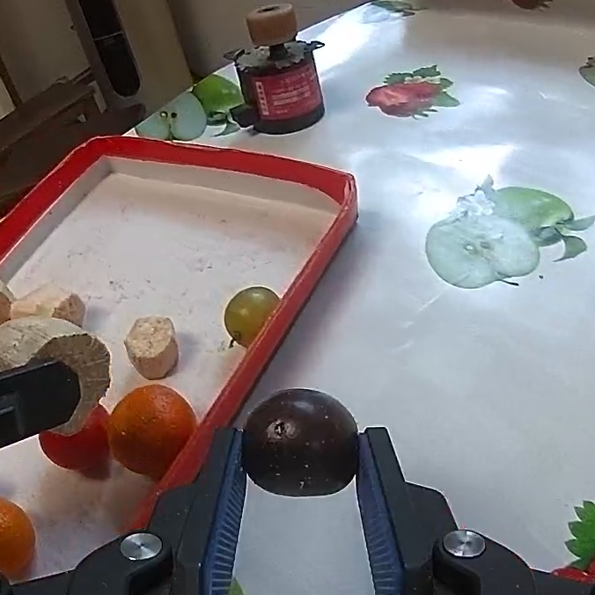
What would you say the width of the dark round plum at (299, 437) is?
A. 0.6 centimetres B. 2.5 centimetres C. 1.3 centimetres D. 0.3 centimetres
B
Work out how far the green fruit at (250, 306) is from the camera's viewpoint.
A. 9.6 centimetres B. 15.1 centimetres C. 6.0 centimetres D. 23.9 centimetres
D
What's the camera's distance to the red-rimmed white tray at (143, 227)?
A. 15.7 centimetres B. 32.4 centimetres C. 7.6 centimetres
B
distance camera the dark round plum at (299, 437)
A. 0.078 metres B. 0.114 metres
B
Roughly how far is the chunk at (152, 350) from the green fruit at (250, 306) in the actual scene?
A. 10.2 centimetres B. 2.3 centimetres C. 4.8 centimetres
C
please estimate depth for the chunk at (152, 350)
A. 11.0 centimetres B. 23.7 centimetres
B
